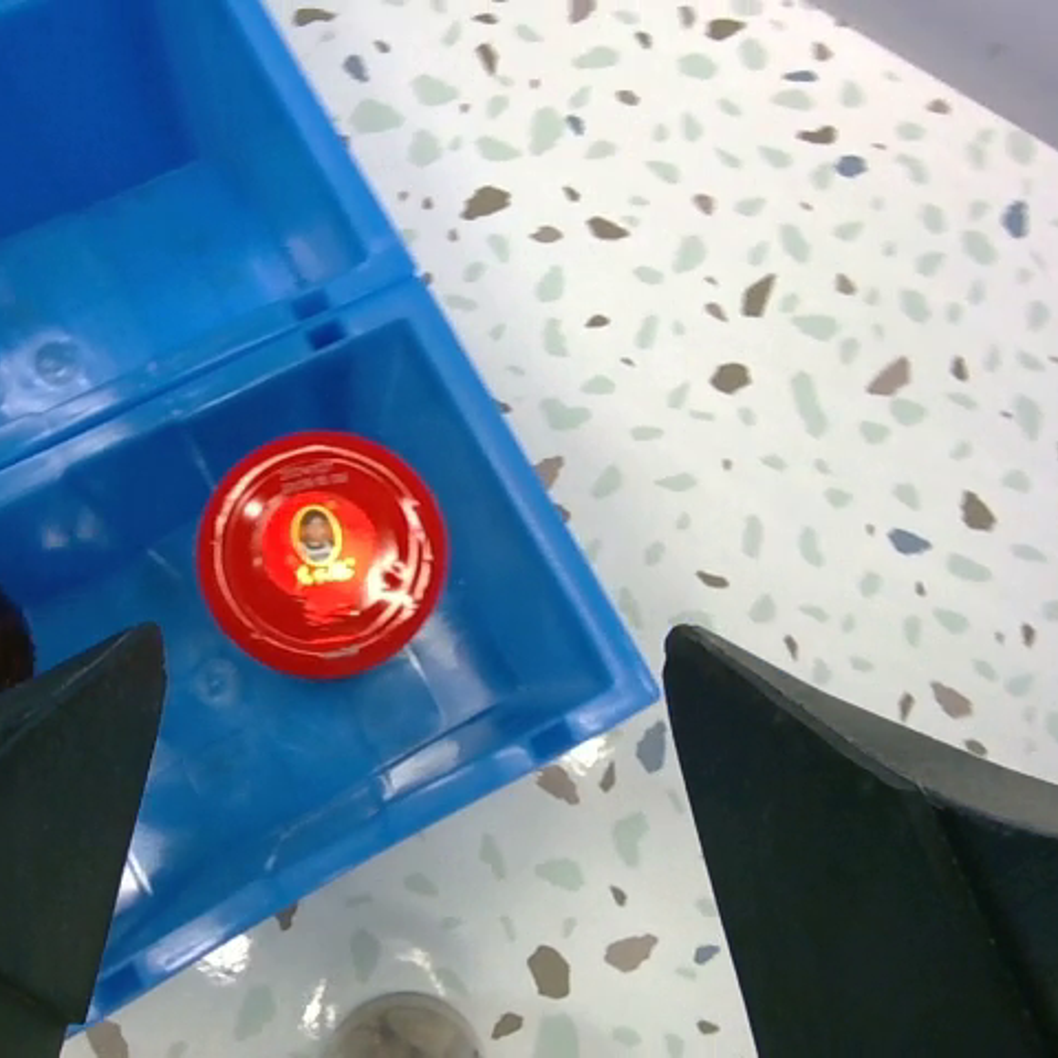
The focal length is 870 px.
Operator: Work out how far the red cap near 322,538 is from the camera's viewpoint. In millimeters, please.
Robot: Around 228 millimeters.
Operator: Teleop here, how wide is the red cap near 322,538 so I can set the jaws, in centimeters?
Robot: I'd estimate 6.5 centimeters.
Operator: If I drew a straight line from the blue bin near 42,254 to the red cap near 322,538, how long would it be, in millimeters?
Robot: My estimate is 240 millimeters.
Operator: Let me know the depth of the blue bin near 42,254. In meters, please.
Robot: Approximately 0.377 meters.
